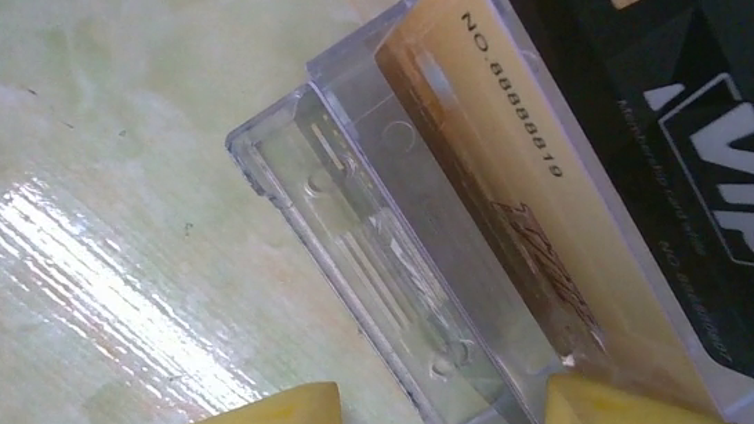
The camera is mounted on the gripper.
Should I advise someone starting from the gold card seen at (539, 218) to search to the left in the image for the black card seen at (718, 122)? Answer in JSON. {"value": "no"}
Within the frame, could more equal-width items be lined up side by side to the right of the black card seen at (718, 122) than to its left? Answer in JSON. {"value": "no"}
